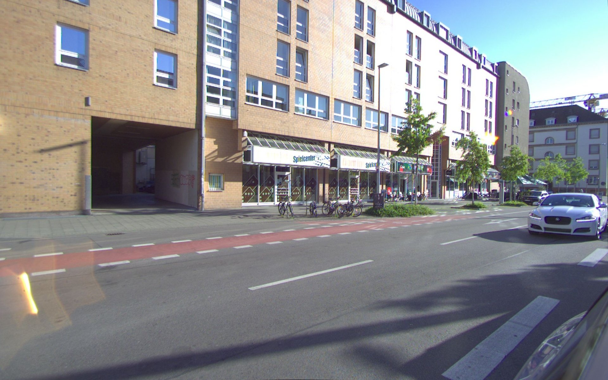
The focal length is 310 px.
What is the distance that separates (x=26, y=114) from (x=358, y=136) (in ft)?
67.9

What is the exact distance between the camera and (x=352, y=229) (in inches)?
450

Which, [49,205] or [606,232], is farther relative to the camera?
[49,205]

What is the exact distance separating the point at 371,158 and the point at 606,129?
69.5 m

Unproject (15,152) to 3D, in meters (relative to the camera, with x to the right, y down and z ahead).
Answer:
(-11.28, -1.31, 12.49)

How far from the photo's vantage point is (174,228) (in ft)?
38.6

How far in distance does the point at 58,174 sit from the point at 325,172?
1666 centimetres

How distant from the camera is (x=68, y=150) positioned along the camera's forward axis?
44.6 ft

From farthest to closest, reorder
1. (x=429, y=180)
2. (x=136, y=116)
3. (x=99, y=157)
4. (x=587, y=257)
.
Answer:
(x=429, y=180) > (x=99, y=157) > (x=136, y=116) > (x=587, y=257)

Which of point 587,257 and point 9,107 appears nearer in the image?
point 587,257

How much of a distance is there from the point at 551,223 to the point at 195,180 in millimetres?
15898

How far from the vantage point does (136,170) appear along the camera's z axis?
118 ft

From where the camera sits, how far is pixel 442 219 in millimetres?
15952

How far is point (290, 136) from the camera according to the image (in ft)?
73.8

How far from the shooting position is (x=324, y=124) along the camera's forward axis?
2348 cm

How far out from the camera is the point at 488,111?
44446 millimetres

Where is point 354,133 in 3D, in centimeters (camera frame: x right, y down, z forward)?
(446, -418, 2566)

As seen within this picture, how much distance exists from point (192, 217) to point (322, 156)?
36.6ft

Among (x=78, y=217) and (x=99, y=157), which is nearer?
(x=78, y=217)

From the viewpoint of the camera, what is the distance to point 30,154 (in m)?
12.8

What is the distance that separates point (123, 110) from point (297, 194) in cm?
1221

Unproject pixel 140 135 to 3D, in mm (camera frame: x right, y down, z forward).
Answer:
(-10669, -3298, 21026)

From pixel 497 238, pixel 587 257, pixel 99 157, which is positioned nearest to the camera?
pixel 587 257
